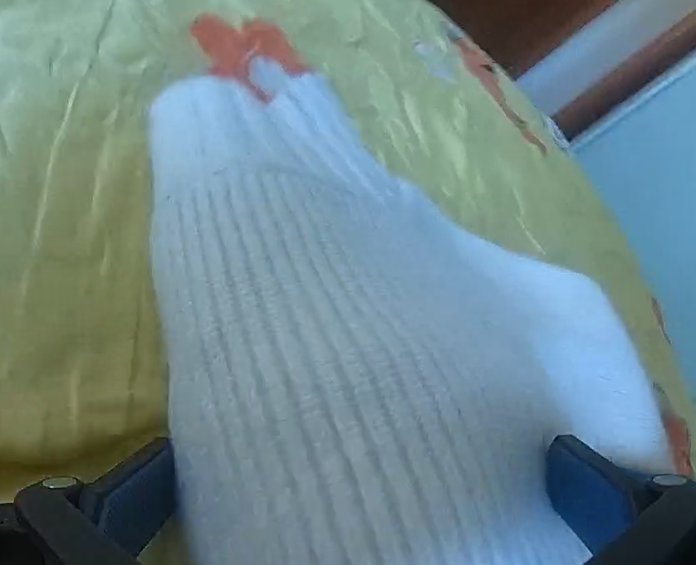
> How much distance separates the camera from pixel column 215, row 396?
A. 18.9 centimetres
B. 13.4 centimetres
B
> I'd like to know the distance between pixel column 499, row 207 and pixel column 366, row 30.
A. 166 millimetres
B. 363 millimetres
A
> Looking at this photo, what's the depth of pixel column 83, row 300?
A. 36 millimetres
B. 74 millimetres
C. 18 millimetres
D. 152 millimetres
D
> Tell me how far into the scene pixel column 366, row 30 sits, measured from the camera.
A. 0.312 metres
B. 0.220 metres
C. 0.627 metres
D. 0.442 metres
D
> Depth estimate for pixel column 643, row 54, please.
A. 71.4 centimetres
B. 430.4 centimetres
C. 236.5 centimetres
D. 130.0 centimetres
D
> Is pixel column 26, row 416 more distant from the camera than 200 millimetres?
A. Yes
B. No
B
